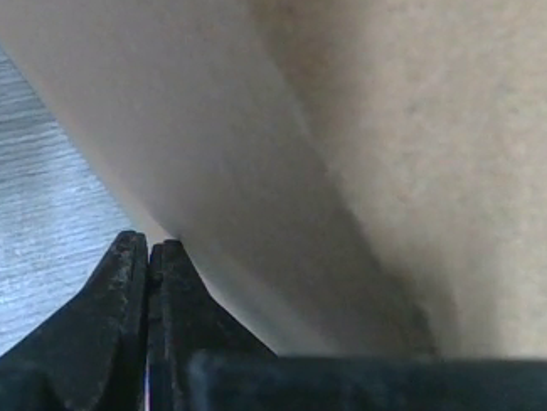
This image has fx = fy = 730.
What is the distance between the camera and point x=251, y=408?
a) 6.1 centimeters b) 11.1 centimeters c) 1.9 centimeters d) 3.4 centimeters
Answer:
d)
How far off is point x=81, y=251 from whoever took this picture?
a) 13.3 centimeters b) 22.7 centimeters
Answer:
b)
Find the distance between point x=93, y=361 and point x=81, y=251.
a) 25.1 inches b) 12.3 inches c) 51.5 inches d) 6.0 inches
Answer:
d)
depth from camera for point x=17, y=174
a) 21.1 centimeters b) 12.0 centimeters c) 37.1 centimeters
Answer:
a)
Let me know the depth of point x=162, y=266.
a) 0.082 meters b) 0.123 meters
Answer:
b)
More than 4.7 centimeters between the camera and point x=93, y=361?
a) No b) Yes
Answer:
b)
